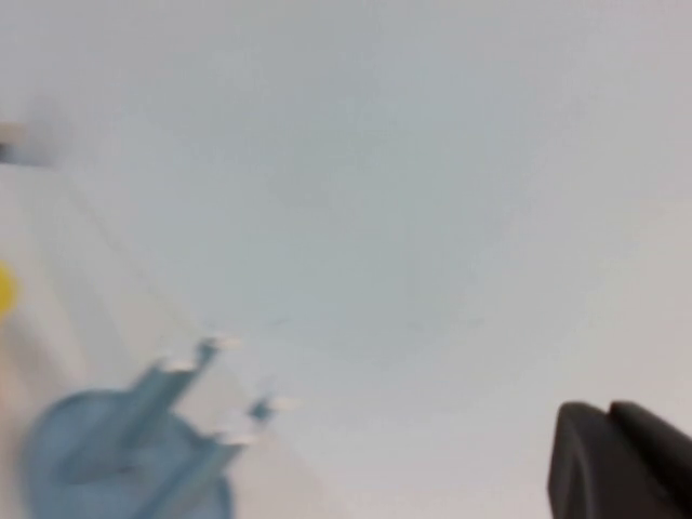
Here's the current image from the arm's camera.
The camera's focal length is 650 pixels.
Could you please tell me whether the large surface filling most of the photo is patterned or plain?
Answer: Plain, with no clear pattern
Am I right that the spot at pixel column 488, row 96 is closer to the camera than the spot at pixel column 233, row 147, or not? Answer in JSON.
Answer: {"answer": true}
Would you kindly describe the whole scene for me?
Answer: The photo is blurry and mostly filled by a plain, pale bluish-white surface. At the lower left is a rounded blue object with two blue, bar-like shapes that have whitish parts near their ends, and a bit of something yellow shows at the left edge. Part of a dark gripper is visible in the lower right corner.
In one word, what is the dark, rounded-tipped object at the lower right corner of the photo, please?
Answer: Gripper
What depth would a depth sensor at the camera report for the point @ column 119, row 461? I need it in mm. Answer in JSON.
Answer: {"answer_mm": 522}
